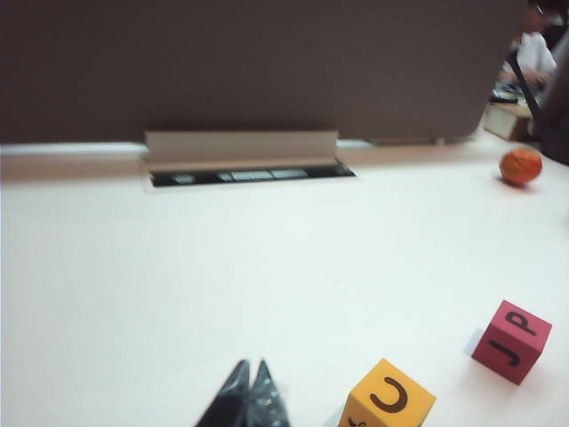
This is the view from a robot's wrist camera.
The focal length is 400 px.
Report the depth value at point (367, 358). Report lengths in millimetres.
404 millimetres

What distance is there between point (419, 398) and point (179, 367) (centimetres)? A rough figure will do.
21 centimetres

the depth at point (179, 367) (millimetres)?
364 millimetres

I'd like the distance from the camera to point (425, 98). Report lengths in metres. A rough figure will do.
0.90 metres

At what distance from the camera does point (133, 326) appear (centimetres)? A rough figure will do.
40 centimetres

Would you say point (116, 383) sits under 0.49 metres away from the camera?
yes

